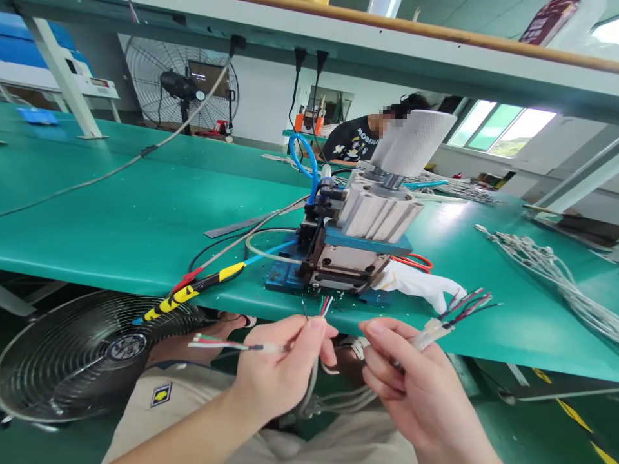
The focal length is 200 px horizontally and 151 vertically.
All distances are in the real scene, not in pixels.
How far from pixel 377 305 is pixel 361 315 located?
3.2cm

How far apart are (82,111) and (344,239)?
3.782 ft

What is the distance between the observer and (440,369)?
164 millimetres

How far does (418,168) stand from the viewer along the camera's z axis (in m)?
0.151

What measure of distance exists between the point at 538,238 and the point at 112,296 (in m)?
1.494

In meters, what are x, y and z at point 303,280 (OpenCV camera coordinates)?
(-0.007, 0.085, 0.266)

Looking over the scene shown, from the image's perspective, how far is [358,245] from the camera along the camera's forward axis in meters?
0.185

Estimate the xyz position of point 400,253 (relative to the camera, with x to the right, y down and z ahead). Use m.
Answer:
(0.083, 0.025, 0.185)

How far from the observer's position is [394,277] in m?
0.242

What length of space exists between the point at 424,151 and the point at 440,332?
0.663ft

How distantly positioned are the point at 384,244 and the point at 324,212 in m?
0.066

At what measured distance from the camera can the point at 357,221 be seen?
0.174 m

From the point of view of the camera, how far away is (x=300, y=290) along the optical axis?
286mm

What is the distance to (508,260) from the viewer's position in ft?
1.584

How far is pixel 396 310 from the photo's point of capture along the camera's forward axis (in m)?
0.286

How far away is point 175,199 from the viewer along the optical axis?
18.55 inches

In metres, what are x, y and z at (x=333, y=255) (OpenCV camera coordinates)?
(0.026, 0.034, 0.221)
